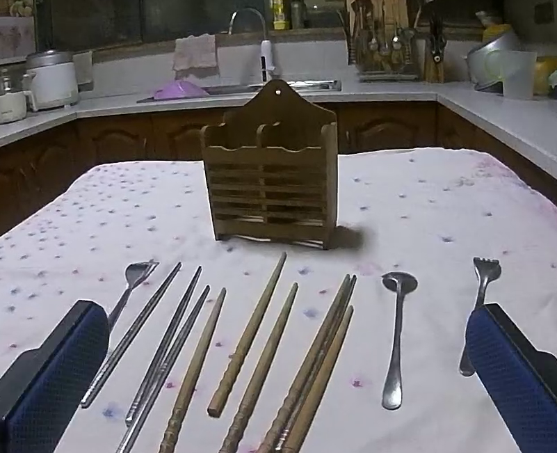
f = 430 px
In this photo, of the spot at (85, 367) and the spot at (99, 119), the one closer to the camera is the spot at (85, 367).
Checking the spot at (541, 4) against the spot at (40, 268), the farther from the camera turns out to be the spot at (541, 4).
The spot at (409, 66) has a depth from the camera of 1.72 m.
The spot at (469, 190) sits 0.61 m from the camera.
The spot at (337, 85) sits 1.64 m from the camera.
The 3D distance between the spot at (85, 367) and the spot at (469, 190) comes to 0.62 m.
